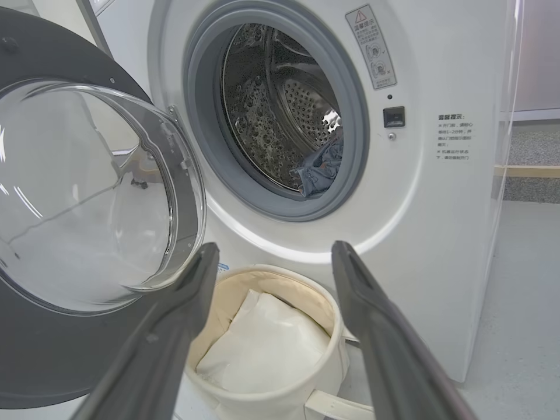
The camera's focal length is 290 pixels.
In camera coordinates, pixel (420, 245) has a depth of 383mm.
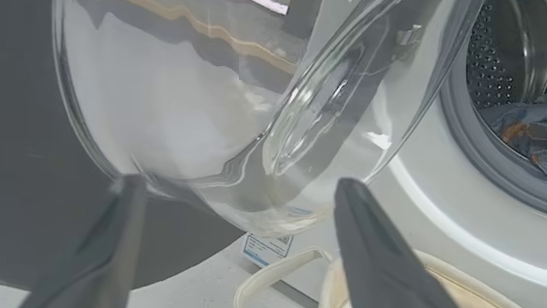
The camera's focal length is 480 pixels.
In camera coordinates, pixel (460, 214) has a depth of 593mm.
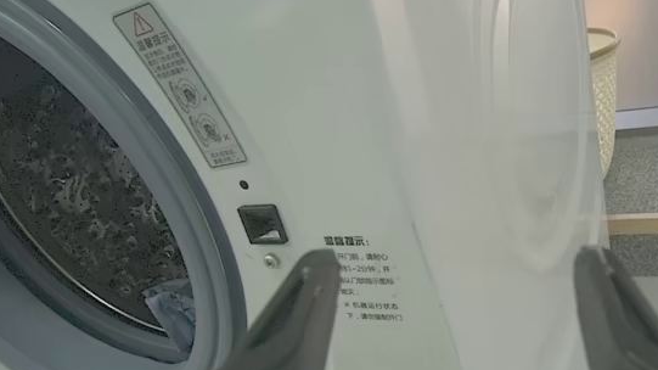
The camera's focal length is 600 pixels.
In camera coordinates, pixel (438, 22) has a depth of 269mm.
